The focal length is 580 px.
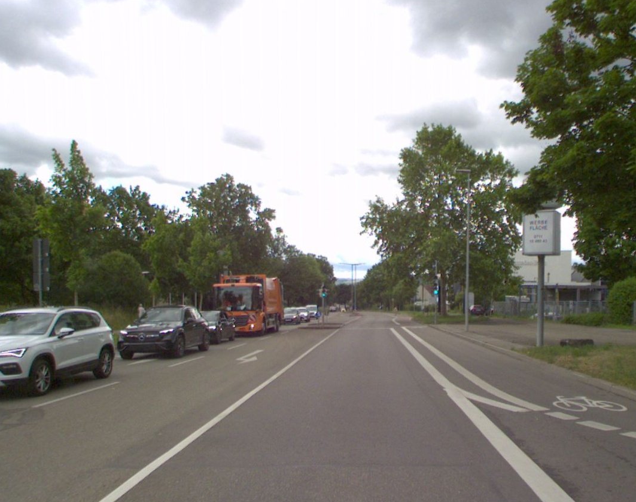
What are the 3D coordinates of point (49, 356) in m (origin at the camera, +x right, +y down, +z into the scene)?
(-4.96, 1.96, 10.88)

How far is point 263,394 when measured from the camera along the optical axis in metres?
9.66

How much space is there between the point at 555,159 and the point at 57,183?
763 inches

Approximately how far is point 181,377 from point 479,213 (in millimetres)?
39239

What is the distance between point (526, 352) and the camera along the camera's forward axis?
15328 mm

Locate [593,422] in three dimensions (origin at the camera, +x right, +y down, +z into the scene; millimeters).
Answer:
(3439, 2108, 6914)

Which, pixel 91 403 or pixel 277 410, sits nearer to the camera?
pixel 277 410

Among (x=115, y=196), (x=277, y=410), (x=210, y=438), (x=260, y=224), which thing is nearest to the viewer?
(x=210, y=438)

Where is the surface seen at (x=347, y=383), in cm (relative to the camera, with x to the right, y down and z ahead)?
(58, 252, 1085)

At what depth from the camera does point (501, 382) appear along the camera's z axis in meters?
10.7

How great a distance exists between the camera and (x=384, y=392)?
963cm

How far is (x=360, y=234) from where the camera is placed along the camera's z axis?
51635mm

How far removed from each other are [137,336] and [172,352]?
43.9 inches

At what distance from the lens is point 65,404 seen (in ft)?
30.6

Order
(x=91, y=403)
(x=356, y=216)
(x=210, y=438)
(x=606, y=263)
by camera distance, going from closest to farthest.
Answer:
(x=210, y=438), (x=91, y=403), (x=606, y=263), (x=356, y=216)

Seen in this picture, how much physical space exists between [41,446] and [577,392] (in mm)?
7787

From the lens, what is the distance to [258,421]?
7.36 meters

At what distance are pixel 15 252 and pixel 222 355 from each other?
20.4 meters

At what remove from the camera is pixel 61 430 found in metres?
7.19

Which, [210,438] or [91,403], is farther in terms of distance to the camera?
[91,403]

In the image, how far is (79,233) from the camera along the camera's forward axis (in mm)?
22847

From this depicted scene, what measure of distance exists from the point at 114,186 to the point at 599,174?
180 ft

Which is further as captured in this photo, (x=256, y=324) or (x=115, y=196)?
(x=115, y=196)
